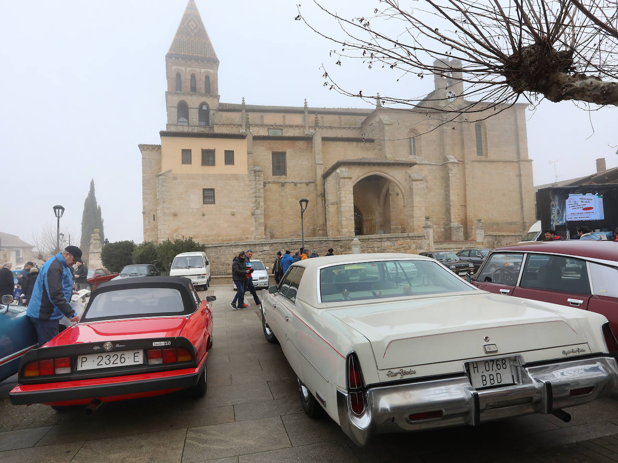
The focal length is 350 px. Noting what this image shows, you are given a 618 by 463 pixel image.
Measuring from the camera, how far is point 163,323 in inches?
147

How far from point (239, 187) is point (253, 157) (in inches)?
156

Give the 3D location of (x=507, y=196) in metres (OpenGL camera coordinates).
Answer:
(20.67, 3.69, -37.10)

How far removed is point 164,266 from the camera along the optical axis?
22.2 metres

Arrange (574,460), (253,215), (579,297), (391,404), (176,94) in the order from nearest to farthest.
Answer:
(391,404) < (574,460) < (579,297) < (253,215) < (176,94)

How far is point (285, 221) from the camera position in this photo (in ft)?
105

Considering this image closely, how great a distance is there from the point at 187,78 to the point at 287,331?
132ft

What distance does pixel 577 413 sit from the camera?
3183 millimetres

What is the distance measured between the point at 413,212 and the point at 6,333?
89.8ft

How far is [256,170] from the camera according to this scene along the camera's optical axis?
29.7m

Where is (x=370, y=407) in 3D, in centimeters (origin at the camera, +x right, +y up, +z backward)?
(36, -102, -205)

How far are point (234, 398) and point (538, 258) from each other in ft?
12.8

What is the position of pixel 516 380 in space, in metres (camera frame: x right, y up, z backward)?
(1.31, -0.94, -2.25)

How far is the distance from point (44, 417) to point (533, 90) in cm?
648

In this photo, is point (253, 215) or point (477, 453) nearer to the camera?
point (477, 453)

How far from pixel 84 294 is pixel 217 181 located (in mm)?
23401

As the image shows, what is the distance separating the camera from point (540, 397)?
2.21 meters

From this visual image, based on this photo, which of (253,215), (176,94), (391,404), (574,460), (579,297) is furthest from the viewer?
(176,94)

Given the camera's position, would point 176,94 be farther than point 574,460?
Yes

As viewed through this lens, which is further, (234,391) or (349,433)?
(234,391)

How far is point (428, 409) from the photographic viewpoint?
80.5 inches

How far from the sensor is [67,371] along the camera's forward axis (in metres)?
3.06

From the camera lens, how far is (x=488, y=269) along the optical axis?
16.8 ft
